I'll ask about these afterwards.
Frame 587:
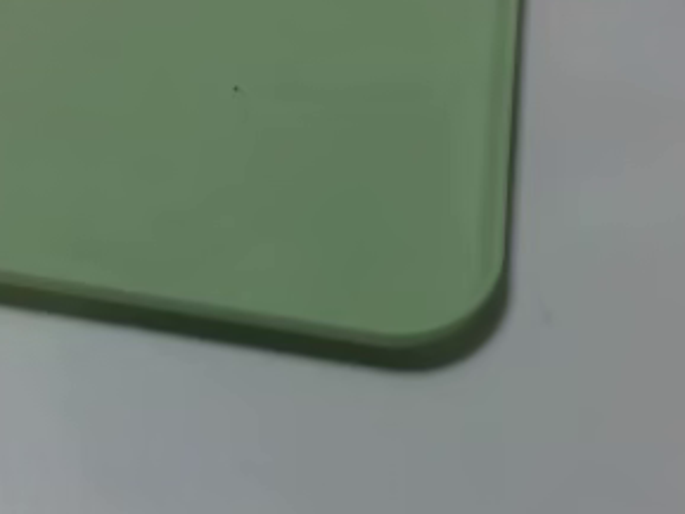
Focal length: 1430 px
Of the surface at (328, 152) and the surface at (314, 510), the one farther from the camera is the surface at (328, 152).
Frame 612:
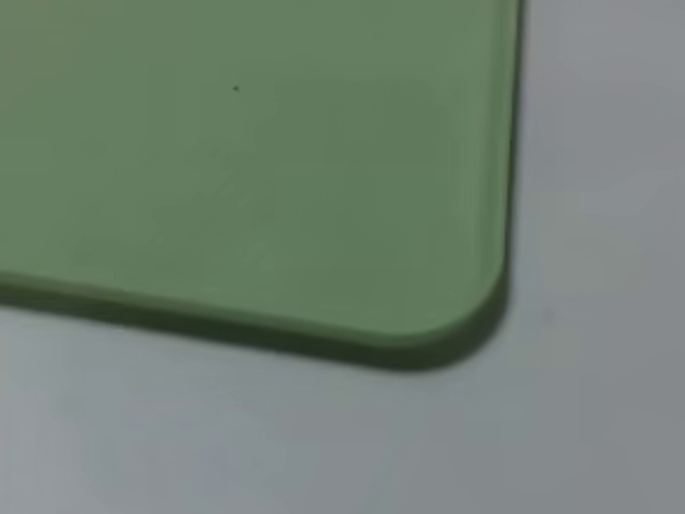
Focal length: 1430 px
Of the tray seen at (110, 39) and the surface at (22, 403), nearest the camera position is the surface at (22, 403).
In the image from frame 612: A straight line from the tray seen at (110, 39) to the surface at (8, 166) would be 5.9 centimetres long.
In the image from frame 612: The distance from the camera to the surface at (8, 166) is 42.1 centimetres.
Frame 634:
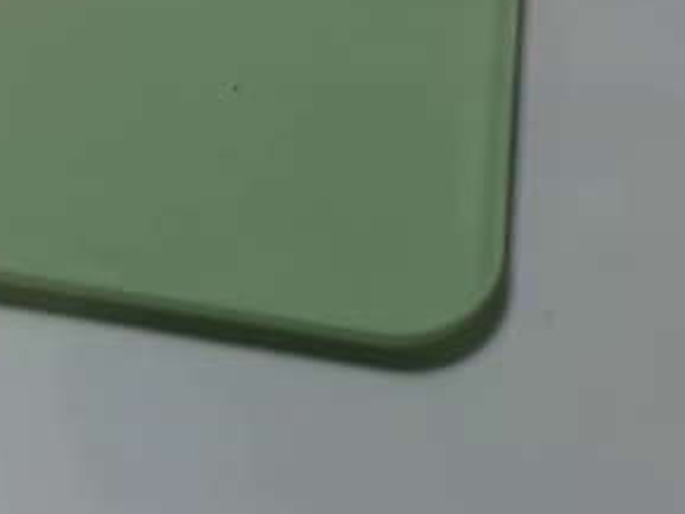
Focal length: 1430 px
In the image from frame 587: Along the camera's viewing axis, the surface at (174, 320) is 40.1 centimetres out.
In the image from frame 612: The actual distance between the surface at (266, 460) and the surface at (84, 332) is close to 6.3 centimetres.
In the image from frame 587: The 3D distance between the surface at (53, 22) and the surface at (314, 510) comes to 18.1 centimetres.
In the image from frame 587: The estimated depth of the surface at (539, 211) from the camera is 44.0 centimetres.
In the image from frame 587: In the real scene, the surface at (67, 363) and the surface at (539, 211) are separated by 15.0 centimetres, point to point.
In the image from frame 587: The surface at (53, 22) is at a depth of 45.3 centimetres.
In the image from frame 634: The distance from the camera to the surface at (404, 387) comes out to 40.0 centimetres.
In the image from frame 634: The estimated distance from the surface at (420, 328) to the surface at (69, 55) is 14.2 centimetres.
